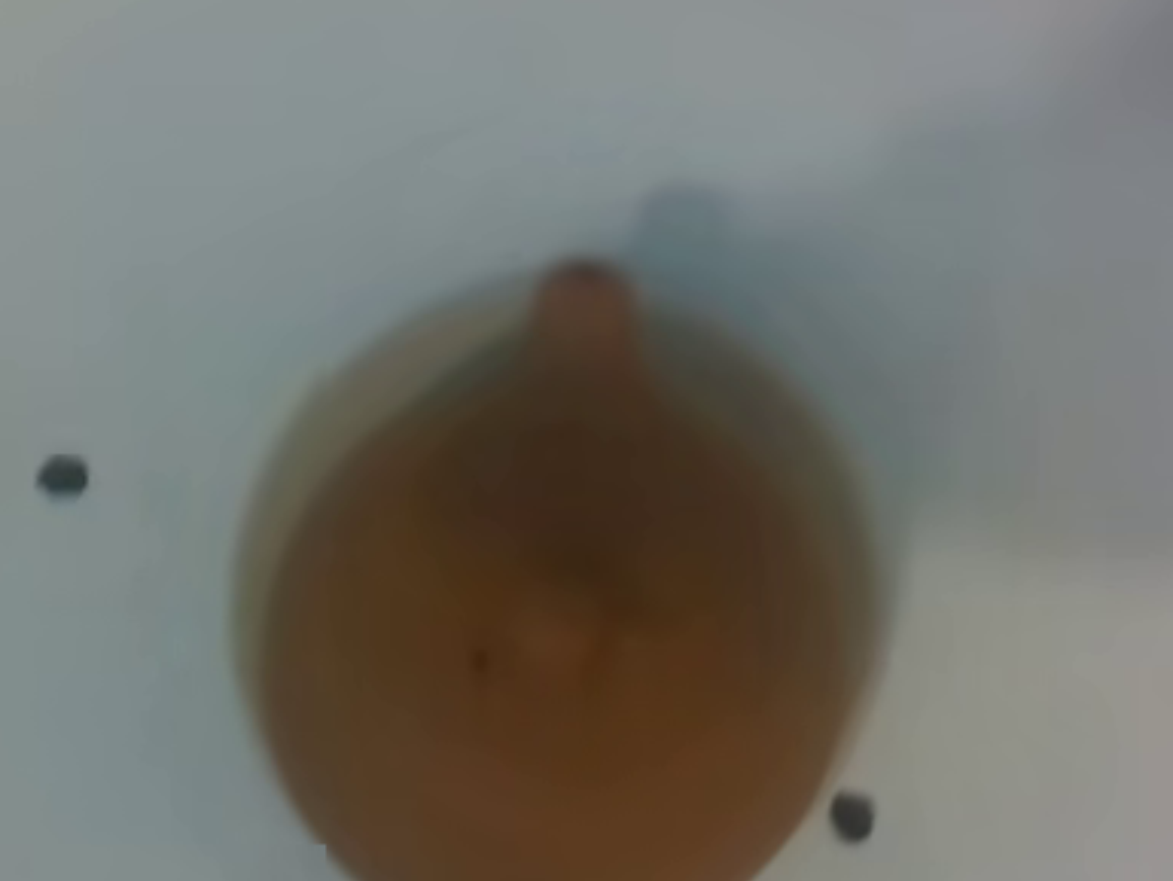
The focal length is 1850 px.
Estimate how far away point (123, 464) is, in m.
0.33
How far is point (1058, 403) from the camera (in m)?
0.31
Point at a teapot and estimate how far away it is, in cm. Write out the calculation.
Location: (556, 635)
Endpoints: (349, 869), (784, 482)
Size in pixels = √((784 − 349)² + (869 − 482)²) = 582 px
True size ≈ 8.5 cm
Depth = focal length × true size / size in pixels = 1850 × 8.5 / 582 = 27.0 cm
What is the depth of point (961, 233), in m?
0.32
